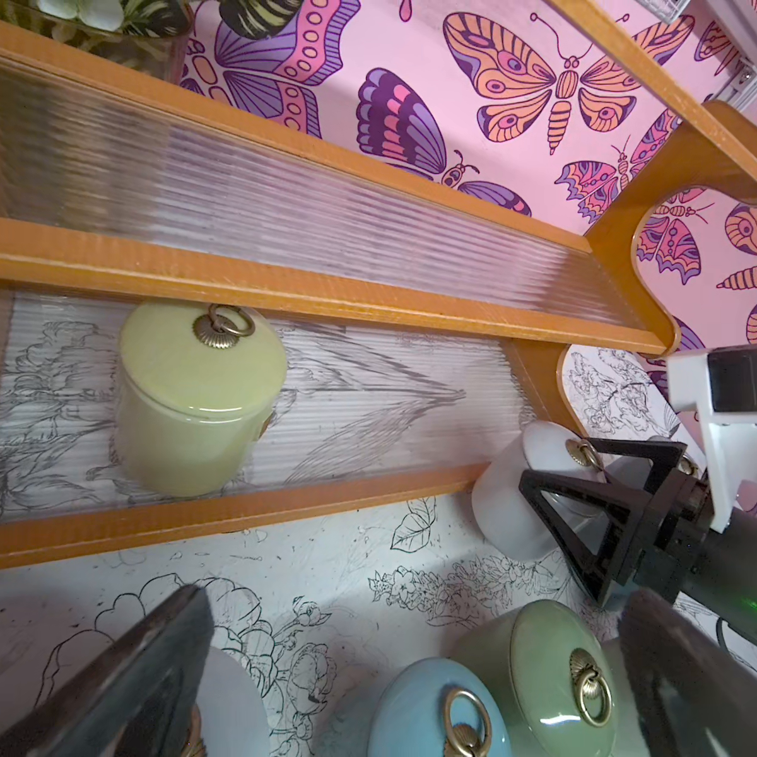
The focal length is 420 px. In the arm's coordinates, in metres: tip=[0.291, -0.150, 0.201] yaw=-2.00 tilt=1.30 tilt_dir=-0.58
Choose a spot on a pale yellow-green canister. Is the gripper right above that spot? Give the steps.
Pale yellow-green canister: pixel (200, 358)
Spot straight below the gripper: (234, 733)
Offset right in the picture ≈ -0.074 m
Offset up in the picture ≈ 0.117 m
Picture right, in the arm's axes = (cos(yaw), sin(yaw)) = (cos(-2.00), sin(-2.00)) = (-0.416, -0.909)
Picture up, in the arm's axes = (-sin(yaw), cos(yaw)) = (0.909, -0.416)
Move = offset right × picture right + offset up × picture up = -0.074 × (-0.416, -0.909) + 0.117 × (0.909, -0.416) = (0.137, 0.019) m
New position = tip + move = (0.291, -0.150) + (0.137, 0.019) = (0.428, -0.131) m
Length of the move = √(0.137² + 0.019²) = 0.138 m
Lined up (within 0.02 m)? 0.138 ≥ 0.02, so no
